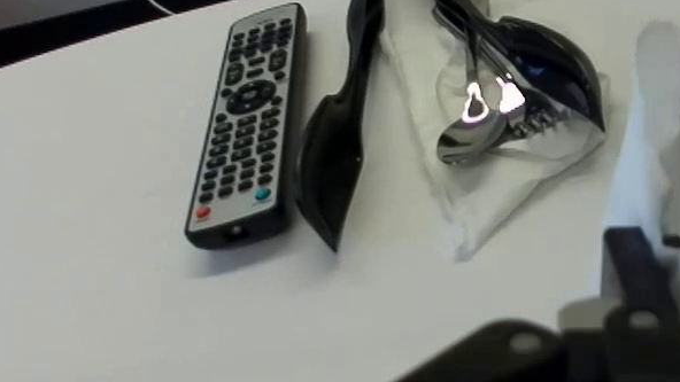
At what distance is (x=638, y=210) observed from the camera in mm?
172

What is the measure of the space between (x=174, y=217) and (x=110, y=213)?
0.150 ft

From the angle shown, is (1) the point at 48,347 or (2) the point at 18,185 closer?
(1) the point at 48,347

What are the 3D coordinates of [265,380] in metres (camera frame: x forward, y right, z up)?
(0.360, -0.029, -0.078)

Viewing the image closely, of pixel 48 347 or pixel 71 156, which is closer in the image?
pixel 48 347

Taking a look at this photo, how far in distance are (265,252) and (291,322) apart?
0.174ft

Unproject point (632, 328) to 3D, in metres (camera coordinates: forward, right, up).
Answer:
(0.120, 0.043, -0.021)

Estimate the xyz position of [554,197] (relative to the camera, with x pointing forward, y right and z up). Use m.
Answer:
(0.371, 0.096, -0.003)

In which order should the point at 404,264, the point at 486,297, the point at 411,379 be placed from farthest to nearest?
the point at 404,264 → the point at 486,297 → the point at 411,379

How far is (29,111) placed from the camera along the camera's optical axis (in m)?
0.632

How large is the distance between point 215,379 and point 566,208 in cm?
16.7

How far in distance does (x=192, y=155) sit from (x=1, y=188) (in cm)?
13.1

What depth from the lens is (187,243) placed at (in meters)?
0.449

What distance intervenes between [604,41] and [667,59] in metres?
0.282

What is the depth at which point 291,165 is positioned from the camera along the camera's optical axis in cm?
44.9

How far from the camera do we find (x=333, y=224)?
15.96 inches

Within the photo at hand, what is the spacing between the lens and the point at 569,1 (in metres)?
0.482

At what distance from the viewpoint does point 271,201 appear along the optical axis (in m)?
0.416

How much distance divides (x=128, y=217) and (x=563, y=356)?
398 mm

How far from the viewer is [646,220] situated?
16.8cm

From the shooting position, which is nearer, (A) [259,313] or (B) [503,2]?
(A) [259,313]

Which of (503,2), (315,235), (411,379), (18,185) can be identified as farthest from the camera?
(18,185)

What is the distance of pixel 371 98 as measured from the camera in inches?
18.94
